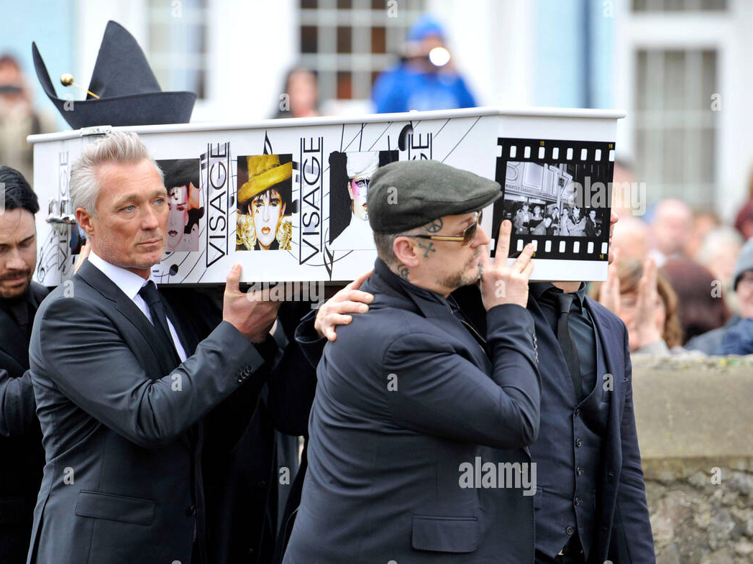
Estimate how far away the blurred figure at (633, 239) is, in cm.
686.7
